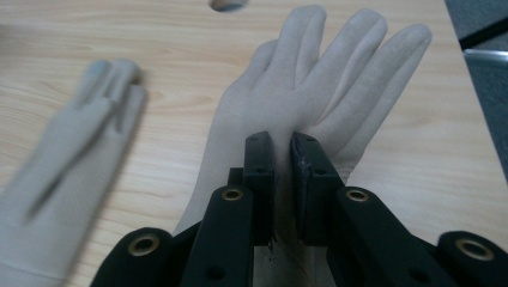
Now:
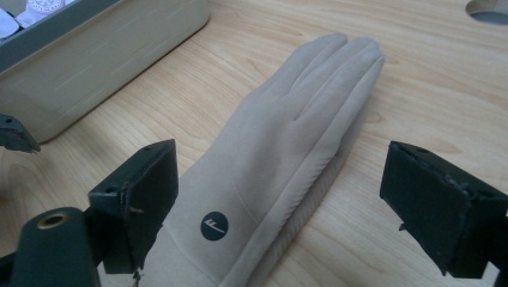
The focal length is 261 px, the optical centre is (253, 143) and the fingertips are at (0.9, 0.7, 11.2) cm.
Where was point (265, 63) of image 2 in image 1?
[60, 81]
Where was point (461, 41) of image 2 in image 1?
[209, 27]
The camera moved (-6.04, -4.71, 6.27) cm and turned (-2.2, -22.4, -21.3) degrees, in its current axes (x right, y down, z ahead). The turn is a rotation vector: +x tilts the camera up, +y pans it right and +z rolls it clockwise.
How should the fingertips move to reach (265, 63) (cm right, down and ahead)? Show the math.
In image 1: (60, 81)
Lens distortion: small
With the camera's turn undone = (60, 81) rotated by (2.2, 22.4, 21.3) degrees = (214, 42)
Disparity in x = 214 - 265 = -51 px
Pixels from centre = 214 - 253 = -39 px
Depth = (focal length * move right - pixels from centre * move ahead) / disparity = (261 * (-6.04) - (-39) * 6.27) / (-51) = (-1576.44 - (-244.53)) / (-51) = -1331.91 / (-51) = 26.1 cm
Right of the camera = (x - centre x) * depth / focal length = (265 - 253) * 26.1 / 261 = 1.2 cm
Down from the camera = (y - centre y) * depth / focal length = (63 - 143) * 26.1 / 261 = -8.0 cm
Offset = (right, down, depth) - fingertips = (1.2, -8.0, 26.1) - (0.9, 0.7, 11.2) = (0.3, -8.7, 14.9) cm
Between the fingers? no
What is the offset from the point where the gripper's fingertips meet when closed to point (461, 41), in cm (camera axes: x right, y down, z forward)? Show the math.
In image 1: (209, 27)
Lens distortion: small
With the camera's turn undone = (209, 27) rotated by (2.2, 22.4, 21.3) degrees = (361, 20)
Disparity in x = 361 - 461 = -100 px
Pixels from centre = 361 - 253 = 108 px
Depth = (focal length * move right - pixels from centre * move ahead) / disparity = (261 * (-6.04) - 108 * 6.27) / (-100) = (-1576.44 - 677.16) / (-100) = -2253.6 / (-100) = 22.5 cm
Right of the camera ~ 18.1 cm
Down from the camera ~ -8.9 cm
Offset = (right, down, depth) - fingertips = (18.1, -8.9, 22.5) - (0.9, 0.7, 11.2) = (17.2, -9.6, 11.3) cm
Between the fingers? no
